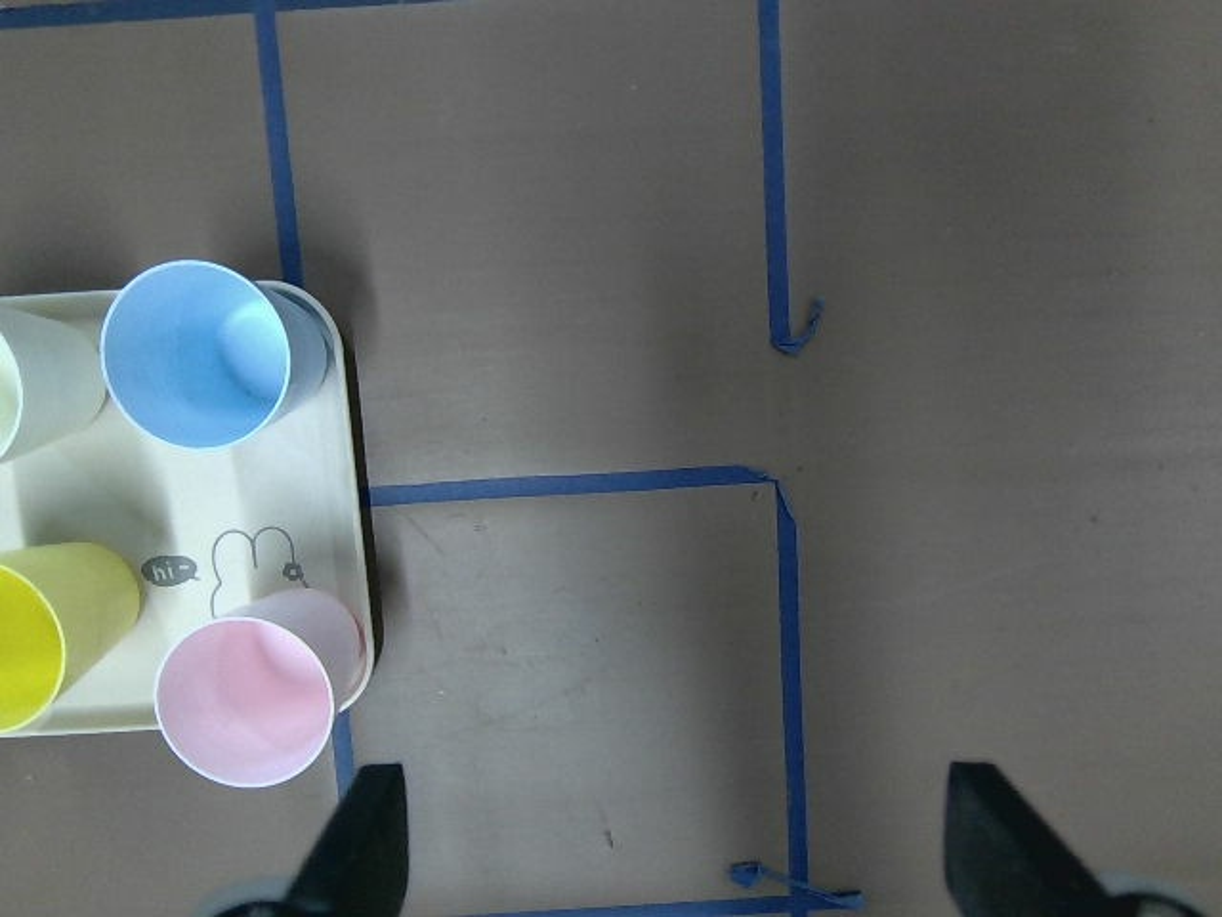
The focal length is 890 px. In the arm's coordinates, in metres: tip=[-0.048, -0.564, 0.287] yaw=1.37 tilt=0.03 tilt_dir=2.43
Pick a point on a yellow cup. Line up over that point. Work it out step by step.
Yellow cup: pixel (69, 597)
Spot straight below the gripper: (635, 524)
Error right in the image ~ -0.252 m
Error up in the image ~ -0.016 m
Image right, in the arm's axes = (cos(yaw), sin(yaw)) = (cos(1.37), sin(1.37)) = (0.199, 0.980)
Image up, in the arm's axes = (-sin(yaw), cos(yaw)) = (-0.980, 0.199)
Move = error right * image right + error up * image up = -0.252 * (0.199, 0.980) + (-0.016) * (-0.980, 0.199) = (-0.034, -0.250) m
Target = tip + move = (-0.048, -0.564) + (-0.034, -0.250) = (-0.082, -0.814) m
Length of the move = sqrt((-0.034)**2 + (-0.250)**2) = 0.252 m
Lined up before moving (within 0.02 m)? 0.252 >= 0.02, so no
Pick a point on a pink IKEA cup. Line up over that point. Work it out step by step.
Pink IKEA cup: pixel (252, 686)
Spot straight below the gripper: (635, 524)
Error right in the image ~ -0.194 m
Error up in the image ~ -0.074 m
Image right, in the arm's axes = (cos(yaw), sin(yaw)) = (cos(1.37), sin(1.37)) = (0.199, 0.980)
Image up, in the arm's axes = (-sin(yaw), cos(yaw)) = (-0.980, 0.199)
Move = error right * image right + error up * image up = -0.194 * (0.199, 0.980) + (-0.074) * (-0.980, 0.199) = (0.034, -0.205) m
Target = tip + move = (-0.048, -0.564) + (0.034, -0.205) = (-0.014, -0.769) m
Length of the move = sqrt(0.034**2 + (-0.205)**2) = 0.208 m
Lined up before moving (within 0.02 m)? 0.208 >= 0.02, so no
